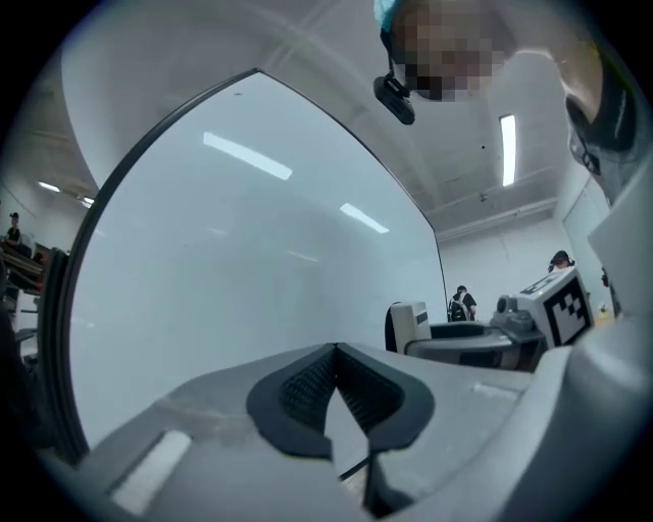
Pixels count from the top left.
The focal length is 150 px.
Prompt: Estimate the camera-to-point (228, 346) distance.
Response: 5.5 inches

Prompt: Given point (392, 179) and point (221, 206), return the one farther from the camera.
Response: point (392, 179)

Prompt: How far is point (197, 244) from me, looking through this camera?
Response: 5.4 inches

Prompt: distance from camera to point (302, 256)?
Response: 9.0 inches

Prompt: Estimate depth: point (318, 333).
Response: 8.7 inches

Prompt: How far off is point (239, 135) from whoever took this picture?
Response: 7.3 inches

